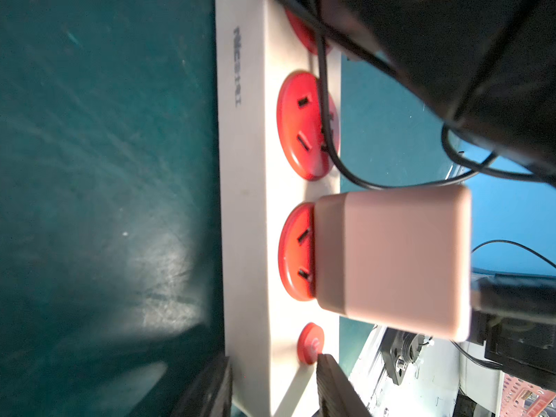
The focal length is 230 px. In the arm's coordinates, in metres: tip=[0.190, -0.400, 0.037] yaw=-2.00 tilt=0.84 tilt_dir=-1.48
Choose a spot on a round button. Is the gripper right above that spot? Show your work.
Round button: pixel (311, 343)
Spot straight below the gripper: (275, 354)
Gap right in the picture ≈ 0.008 m
Gap up in the picture ≈ 0.006 m
Picture right, in the arm's axes = (cos(yaw), sin(yaw)) = (cos(-2.00), sin(-2.00)) = (-0.416, -0.909)
Picture up, in the arm's axes = (-sin(yaw), cos(yaw)) = (0.909, -0.416)
Move = gap right × picture right + gap up × picture up = 0.008 × (-0.416, -0.909) + 0.006 × (0.909, -0.416) = (0.002, -0.010) m
Target = tip + move = (0.190, -0.400) + (0.002, -0.010) = (0.192, -0.410) m
Length of the move = √(0.002² + (-0.010)²) = 0.010 m
Lined up (within 0.02 m)? 0.010 < 0.02, so yes
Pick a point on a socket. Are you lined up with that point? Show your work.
Socket: pixel (297, 250)
Spot straight below the gripper: (275, 354)
Gap right in the picture ≈ 0.001 m
Gap up in the picture ≈ 0.042 m
Picture right, in the arm's axes = (cos(yaw), sin(yaw)) = (cos(-2.00), sin(-2.00)) = (-0.416, -0.909)
Picture up, in the arm's axes = (-sin(yaw), cos(yaw)) = (0.909, -0.416)
Move = gap right × picture right + gap up × picture up = 0.001 × (-0.416, -0.909) + 0.042 × (0.909, -0.416) = (0.038, -0.018) m
Target = tip + move = (0.190, -0.400) + (0.038, -0.018) = (0.228, -0.418) m
Length of the move = √(0.038² + (-0.018)²) = 0.042 m
Lined up (within 0.02 m)? 0.042 ≥ 0.02, so no
